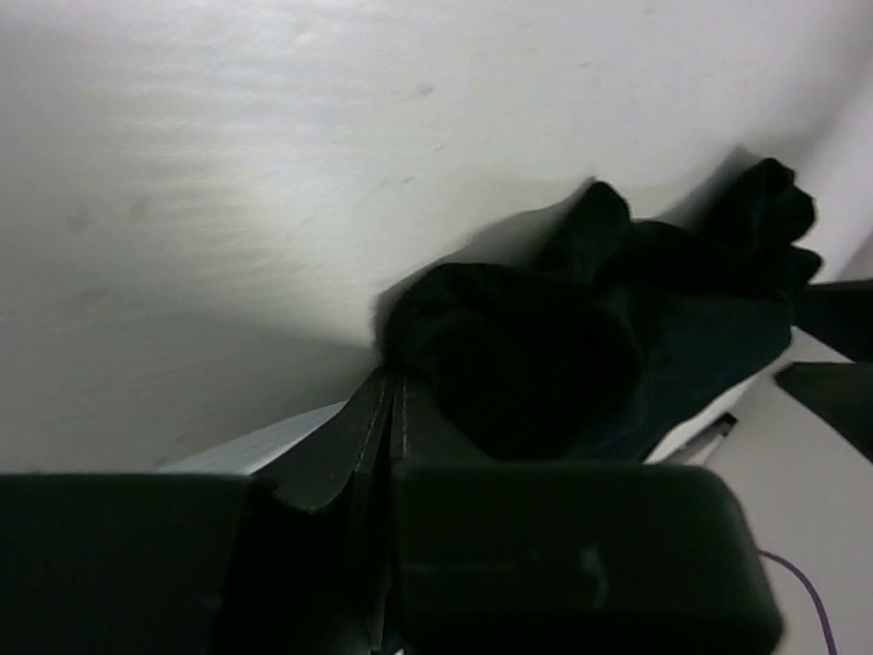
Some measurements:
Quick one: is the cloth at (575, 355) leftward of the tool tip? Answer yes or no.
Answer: No
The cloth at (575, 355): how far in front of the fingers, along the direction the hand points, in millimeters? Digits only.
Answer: 12
